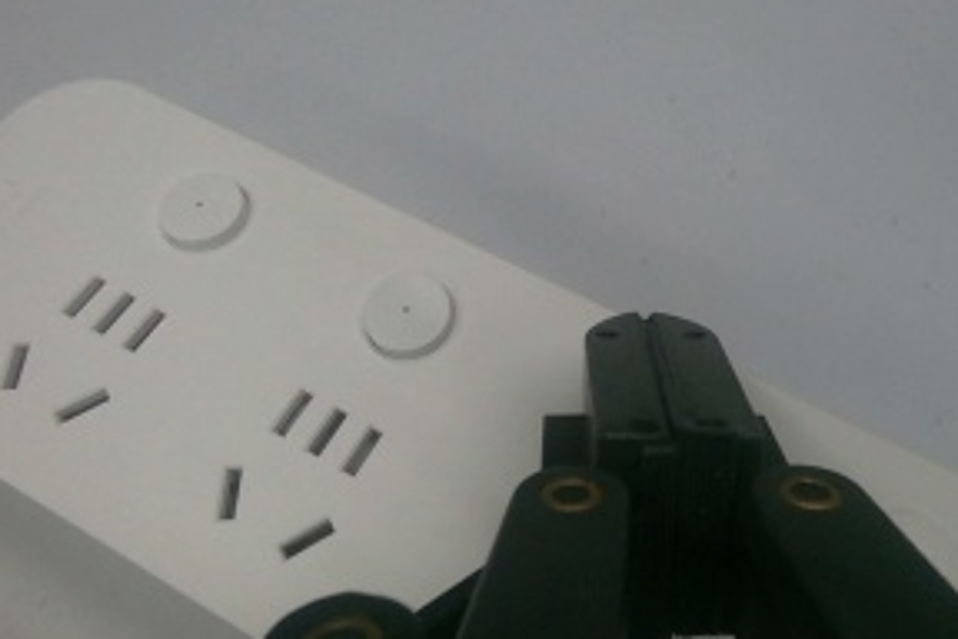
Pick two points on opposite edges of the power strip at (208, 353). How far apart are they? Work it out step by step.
Real size ≈ 6.7 cm
Edge pixels: (117, 548), (295, 169)
Size in the image = sqrt((295 - 117)^2 + (548 - 169)^2) = 419 px
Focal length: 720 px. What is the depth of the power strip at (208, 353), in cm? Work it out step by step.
Distance = focal length * real size / size in the image = 720 * 6.7 / 419 = 11.5 cm
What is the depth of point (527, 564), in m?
0.061
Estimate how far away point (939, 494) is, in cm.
10.6
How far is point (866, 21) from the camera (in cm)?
19.0
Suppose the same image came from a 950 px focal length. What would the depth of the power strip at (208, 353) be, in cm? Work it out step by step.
Distance = focal length * real size / size in the image = 950 * 6.7 / 419 = 15.2 cm
